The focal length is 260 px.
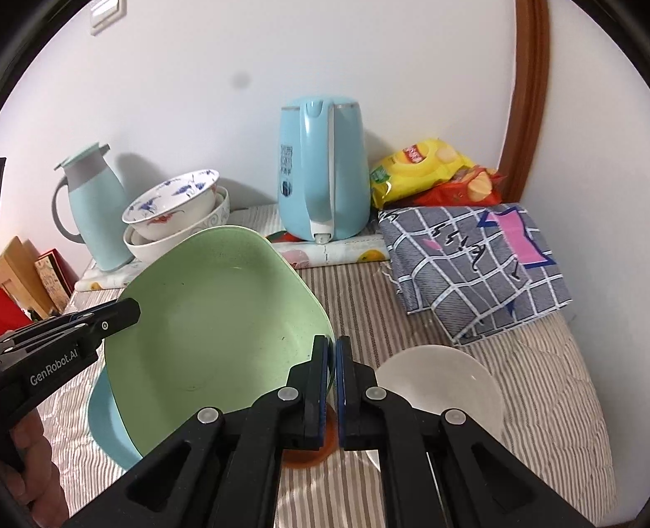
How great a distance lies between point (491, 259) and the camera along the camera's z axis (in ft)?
0.959

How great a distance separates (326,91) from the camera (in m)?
0.366

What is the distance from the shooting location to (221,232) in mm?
165

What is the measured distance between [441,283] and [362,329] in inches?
4.00

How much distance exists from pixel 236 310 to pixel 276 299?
3.1cm

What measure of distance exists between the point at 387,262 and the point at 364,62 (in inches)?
13.55

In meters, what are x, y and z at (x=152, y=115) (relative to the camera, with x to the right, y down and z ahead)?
(-0.321, -0.281, 0.336)

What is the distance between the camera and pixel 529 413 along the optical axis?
0.177 metres

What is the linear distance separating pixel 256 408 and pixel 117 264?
489 mm

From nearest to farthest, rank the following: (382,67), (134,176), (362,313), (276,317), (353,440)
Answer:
(353,440) → (276,317) → (362,313) → (382,67) → (134,176)

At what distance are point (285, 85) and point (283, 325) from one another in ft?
1.300

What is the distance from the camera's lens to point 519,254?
284 mm

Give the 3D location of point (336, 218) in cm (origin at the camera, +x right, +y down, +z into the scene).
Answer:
(1.6, -6.3, 34.9)

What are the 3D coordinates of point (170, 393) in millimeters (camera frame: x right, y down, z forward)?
(-110, 89, 139)

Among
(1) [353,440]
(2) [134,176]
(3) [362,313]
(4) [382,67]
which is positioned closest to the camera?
(1) [353,440]

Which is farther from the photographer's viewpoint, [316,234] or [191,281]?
[316,234]

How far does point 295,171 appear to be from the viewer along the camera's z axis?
1.041 feet

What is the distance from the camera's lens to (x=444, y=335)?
266 millimetres

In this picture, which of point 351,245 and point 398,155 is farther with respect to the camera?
point 398,155

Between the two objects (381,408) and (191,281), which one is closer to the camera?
(381,408)

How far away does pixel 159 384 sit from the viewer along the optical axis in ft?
0.455

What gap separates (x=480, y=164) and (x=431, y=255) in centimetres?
37.7

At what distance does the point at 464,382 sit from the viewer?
0.185 metres
